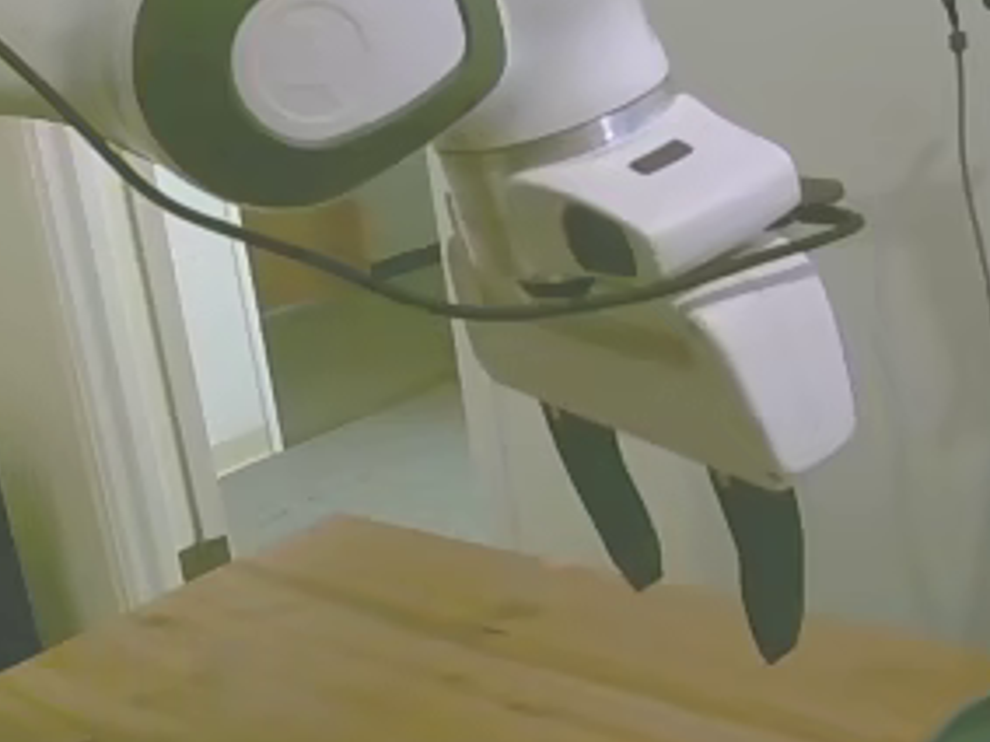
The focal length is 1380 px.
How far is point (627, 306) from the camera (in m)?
0.481
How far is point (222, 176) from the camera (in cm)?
40.8
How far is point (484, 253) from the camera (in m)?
0.489
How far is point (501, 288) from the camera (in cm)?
55.7
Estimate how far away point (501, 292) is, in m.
0.558
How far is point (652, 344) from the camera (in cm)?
47.7
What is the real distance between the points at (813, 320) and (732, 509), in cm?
8.8
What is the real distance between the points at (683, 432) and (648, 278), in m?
0.076
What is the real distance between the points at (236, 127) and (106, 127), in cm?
12.5
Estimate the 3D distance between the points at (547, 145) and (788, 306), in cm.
9.4
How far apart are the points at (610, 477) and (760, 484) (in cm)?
10.4
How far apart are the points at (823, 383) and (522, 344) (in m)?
0.151
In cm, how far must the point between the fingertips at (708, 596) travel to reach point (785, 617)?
4.9
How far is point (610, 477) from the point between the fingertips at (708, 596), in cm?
6.4
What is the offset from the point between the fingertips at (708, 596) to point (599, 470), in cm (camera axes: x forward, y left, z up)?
0.9, 4.5, 5.1
